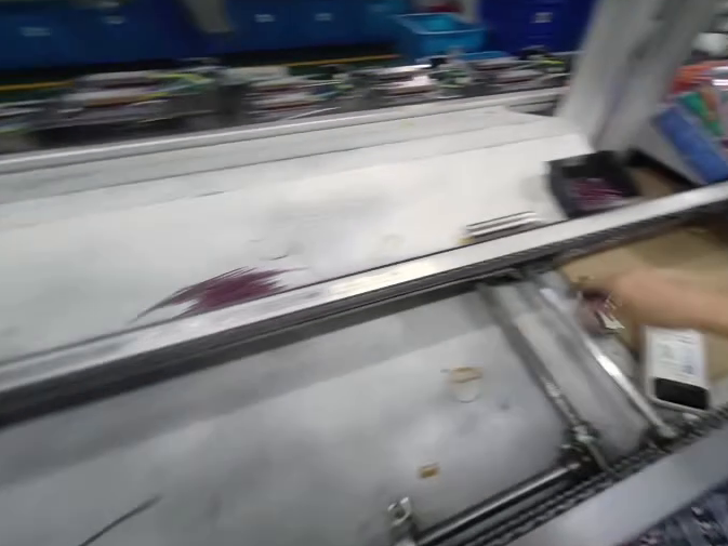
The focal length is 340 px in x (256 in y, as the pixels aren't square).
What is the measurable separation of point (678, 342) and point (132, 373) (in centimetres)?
64.0

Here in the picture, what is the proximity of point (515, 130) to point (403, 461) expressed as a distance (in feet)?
2.196

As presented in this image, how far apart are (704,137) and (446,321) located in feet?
2.003

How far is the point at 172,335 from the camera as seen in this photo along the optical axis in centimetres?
45.0

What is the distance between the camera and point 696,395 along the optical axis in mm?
328

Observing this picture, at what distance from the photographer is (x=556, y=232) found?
0.415 m

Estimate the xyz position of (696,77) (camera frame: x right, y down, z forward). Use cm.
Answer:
(61.1, -48.5, 43.9)

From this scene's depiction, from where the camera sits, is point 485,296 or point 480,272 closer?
point 480,272

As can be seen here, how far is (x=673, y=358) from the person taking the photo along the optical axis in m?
0.355

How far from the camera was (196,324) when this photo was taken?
45.3 centimetres

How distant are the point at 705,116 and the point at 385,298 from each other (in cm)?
71.6

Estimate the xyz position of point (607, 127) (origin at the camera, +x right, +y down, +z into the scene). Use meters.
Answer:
(0.444, -0.356, 0.498)

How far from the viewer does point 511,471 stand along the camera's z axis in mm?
373

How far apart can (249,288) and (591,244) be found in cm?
49.8

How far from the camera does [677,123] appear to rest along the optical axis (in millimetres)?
445

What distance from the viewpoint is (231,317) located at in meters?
0.446

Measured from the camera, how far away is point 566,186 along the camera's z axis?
451mm

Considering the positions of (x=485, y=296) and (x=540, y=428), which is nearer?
(x=540, y=428)

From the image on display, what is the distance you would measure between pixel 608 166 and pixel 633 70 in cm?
22.0

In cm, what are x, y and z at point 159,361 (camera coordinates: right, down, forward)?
(-20.7, 12.2, 46.6)
